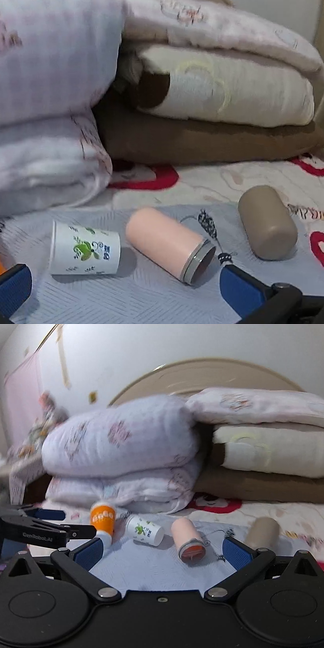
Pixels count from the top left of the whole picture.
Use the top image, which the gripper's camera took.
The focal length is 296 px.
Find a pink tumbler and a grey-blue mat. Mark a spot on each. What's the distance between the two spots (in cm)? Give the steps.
Pink tumbler: at (168, 251), depth ≈ 35.1 cm
Grey-blue mat: at (119, 309), depth ≈ 32.6 cm
Gap in the image plane ≈ 8.8 cm
Depth gap = 35.1 - 32.6 = 2.5 cm
Total distance = √(gap in the image plane² + depth gap²) = √(8.8² + 2.5²) = 9.1 cm
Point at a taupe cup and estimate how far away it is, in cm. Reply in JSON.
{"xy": [269, 227], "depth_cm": 37.9}
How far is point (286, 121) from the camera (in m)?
0.63
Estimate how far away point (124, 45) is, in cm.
52.9
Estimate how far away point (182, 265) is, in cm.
33.6
